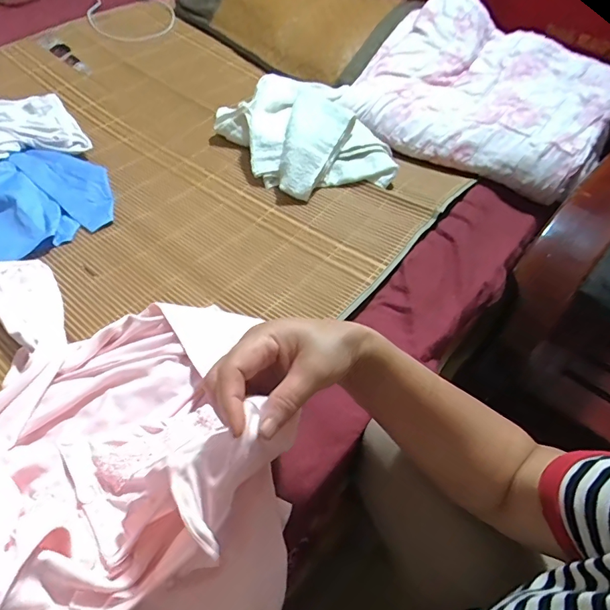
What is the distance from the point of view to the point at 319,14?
1093 mm

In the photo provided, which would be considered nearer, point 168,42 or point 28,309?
point 28,309

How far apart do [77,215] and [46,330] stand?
0.790 ft

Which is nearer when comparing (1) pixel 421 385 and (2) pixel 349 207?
(1) pixel 421 385

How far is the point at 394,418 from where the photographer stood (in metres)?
0.40

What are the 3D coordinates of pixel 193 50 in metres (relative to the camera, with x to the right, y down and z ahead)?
(-0.257, -0.583, 1.059)

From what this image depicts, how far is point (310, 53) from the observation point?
3.387 feet

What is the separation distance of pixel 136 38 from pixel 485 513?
47.71 inches

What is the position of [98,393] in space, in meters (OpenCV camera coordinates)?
(-0.224, 0.096, 0.481)

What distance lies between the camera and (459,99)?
2.639 feet

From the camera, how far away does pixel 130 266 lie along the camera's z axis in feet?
2.09

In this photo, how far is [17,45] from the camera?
102.0 centimetres

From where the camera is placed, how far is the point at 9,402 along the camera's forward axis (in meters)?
0.45

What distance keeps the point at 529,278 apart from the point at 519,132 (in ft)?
1.03

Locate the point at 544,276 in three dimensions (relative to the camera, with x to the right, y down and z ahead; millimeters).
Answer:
(283, -33, 531)

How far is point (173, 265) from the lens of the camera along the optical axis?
0.65 m

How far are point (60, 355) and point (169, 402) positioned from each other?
0.473ft

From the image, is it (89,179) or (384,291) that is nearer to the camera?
(384,291)

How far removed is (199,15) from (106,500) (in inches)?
46.69

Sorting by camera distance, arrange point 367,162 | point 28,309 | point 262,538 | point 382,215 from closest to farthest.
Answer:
point 262,538, point 28,309, point 382,215, point 367,162

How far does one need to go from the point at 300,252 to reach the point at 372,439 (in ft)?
0.97

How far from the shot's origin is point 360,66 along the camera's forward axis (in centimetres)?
93.0

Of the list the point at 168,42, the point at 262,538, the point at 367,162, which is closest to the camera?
the point at 262,538
